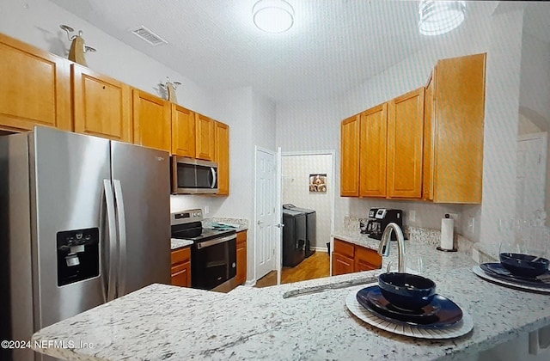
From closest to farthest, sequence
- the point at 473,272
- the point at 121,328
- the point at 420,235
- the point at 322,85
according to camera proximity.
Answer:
1. the point at 121,328
2. the point at 473,272
3. the point at 420,235
4. the point at 322,85

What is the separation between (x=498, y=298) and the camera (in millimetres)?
846

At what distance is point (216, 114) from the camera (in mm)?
3691

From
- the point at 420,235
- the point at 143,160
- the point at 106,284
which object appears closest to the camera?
the point at 106,284

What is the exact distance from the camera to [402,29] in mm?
1994

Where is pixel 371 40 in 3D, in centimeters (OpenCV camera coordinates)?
(88, -126, 225)

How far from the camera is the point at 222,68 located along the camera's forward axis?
2.94 metres

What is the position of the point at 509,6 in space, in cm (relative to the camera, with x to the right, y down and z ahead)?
(40, -30, 42)

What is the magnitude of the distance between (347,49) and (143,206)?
233 cm

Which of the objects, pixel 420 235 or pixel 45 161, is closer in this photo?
pixel 45 161

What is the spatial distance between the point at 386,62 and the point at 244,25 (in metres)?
1.50

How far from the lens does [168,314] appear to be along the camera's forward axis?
0.74 m

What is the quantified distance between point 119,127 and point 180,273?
1.41 meters

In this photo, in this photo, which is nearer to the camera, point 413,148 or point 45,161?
point 45,161

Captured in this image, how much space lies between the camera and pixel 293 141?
4125 mm

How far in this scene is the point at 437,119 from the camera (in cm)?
178

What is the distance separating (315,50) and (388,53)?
0.70m

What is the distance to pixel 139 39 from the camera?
92.1 inches

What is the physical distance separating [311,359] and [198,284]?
2.26 m

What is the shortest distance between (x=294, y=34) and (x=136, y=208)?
6.43 ft

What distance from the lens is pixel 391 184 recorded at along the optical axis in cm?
233

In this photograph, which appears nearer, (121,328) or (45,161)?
(121,328)

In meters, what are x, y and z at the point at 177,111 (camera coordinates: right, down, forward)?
(-1.07, -0.76, 2.73)
